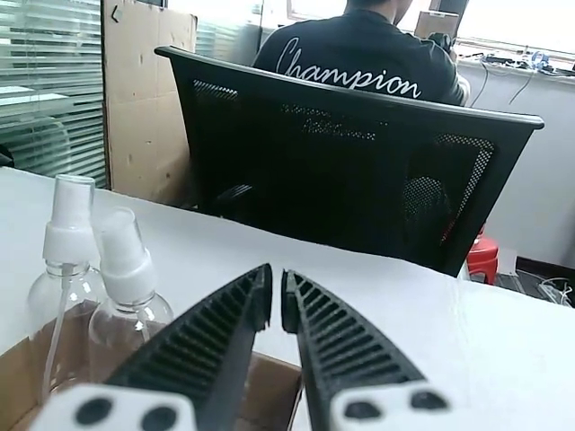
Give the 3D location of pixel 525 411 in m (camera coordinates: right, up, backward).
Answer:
(0.169, -0.144, -0.298)

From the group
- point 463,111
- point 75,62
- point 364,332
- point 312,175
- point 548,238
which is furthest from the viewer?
point 548,238

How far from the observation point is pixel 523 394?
12.35 inches

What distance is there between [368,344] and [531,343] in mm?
352

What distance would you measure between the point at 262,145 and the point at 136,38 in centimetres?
76.6

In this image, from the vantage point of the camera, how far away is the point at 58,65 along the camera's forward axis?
2.961 ft

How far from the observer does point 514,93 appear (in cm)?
176.7

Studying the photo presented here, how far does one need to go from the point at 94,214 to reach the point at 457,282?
16.60 inches

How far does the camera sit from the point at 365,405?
0.075m

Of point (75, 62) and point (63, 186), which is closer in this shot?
point (63, 186)

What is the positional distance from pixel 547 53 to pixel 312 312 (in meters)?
2.284

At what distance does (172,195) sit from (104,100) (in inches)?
18.37

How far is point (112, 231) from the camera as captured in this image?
0.170 meters

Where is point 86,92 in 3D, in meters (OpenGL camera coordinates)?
(-0.510, 0.300, -0.992)

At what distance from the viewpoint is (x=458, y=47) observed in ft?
6.378

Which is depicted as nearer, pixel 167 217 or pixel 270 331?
pixel 270 331

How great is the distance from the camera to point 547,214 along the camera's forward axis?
1.890 m

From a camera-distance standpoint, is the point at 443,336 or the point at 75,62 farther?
the point at 75,62

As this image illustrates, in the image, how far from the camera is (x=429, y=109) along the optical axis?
0.419 m

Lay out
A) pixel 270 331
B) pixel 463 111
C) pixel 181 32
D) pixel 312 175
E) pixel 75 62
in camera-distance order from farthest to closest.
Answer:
pixel 181 32 > pixel 75 62 > pixel 312 175 > pixel 463 111 > pixel 270 331

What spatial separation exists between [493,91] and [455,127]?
5.234ft

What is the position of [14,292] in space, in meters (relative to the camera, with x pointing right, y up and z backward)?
(-0.231, -0.063, -0.333)

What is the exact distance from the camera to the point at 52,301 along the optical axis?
204 millimetres
